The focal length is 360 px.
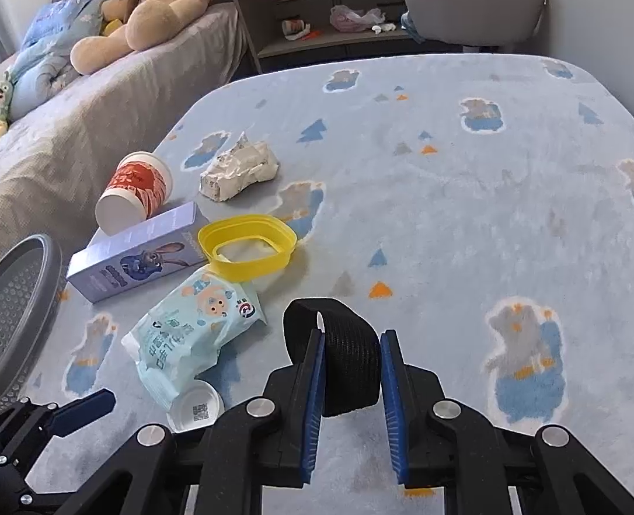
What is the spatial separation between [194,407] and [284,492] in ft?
0.28

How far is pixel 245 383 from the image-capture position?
0.22 m

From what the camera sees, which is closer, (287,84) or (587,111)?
(587,111)

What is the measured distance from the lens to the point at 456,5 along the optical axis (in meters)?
0.65

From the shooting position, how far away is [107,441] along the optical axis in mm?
212

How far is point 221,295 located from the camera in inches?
9.64

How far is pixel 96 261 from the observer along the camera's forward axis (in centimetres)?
28.2

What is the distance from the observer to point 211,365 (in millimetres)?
227

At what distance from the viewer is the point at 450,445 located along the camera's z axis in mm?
67

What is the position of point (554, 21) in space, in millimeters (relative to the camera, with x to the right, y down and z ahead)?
(553, -572, 579)

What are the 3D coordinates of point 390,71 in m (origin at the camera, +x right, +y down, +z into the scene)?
(0.106, -0.284, 0.486)

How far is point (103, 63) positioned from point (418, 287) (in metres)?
1.55

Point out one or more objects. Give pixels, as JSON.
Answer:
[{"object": "black ribbed band", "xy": [347, 362]}]

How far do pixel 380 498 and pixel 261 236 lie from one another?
218mm

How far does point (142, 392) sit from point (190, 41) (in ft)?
4.18

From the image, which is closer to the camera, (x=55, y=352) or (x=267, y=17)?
(x=55, y=352)

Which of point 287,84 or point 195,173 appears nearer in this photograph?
point 195,173

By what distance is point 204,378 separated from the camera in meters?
0.23
